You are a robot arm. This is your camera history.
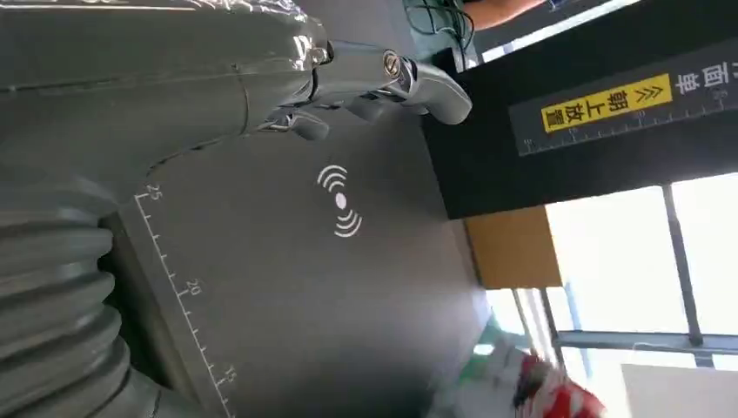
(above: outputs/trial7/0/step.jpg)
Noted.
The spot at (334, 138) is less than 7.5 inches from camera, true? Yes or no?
No
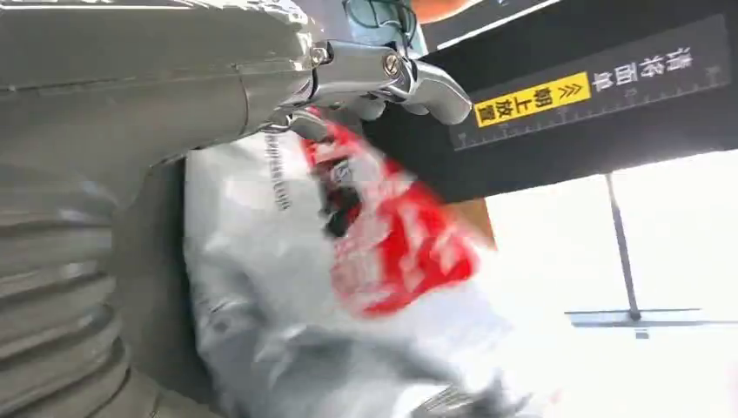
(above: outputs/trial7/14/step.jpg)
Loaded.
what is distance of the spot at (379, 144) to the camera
Approx. 16.5 inches
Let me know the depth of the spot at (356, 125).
Approx. 16.4 inches
